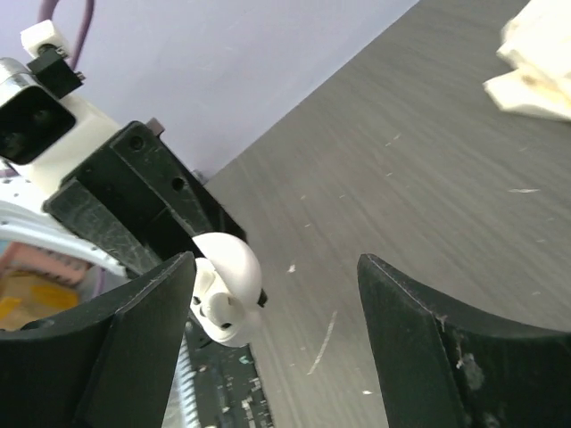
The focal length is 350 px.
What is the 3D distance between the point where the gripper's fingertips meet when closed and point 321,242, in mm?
346

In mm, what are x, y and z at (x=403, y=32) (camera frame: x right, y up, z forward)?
(219, 330, 618)

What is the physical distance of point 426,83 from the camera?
527mm

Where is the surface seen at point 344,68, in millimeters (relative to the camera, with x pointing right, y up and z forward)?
(122, 285, 664)

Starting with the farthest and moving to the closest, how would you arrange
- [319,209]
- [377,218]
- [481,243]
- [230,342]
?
[319,209] → [377,218] → [481,243] → [230,342]

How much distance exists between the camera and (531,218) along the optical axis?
0.35m

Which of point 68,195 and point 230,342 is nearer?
point 230,342

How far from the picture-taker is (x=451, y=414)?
0.236ft

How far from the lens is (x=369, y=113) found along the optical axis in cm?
56.3

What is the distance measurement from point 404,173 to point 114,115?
52.8cm

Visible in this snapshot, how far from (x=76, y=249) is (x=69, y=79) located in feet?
1.05

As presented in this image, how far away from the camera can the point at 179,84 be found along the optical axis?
0.65 metres

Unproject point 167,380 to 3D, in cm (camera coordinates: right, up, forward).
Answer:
(-3.8, -5.4, 11.6)

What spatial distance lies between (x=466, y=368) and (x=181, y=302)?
100mm

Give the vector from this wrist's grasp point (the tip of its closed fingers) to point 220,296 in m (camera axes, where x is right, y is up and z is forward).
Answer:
(-0.024, -0.017, 0.004)

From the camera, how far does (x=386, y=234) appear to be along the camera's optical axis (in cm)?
43.8

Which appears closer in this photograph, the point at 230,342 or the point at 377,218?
the point at 230,342

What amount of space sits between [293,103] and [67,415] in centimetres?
74.7

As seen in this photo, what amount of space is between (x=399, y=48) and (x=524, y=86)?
0.830 feet

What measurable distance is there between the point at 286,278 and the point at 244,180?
9.68 inches

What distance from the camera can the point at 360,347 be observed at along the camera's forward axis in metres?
0.39

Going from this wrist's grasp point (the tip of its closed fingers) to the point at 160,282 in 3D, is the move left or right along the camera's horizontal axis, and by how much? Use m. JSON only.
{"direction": "left", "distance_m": 0.036}

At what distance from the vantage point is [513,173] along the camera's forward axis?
38.7 cm

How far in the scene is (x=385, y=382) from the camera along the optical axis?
0.367 feet

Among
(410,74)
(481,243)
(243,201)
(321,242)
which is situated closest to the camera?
(481,243)

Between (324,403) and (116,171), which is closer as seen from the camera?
(116,171)

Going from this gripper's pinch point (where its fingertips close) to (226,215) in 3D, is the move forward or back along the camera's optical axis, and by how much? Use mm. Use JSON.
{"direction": "forward", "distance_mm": 84}
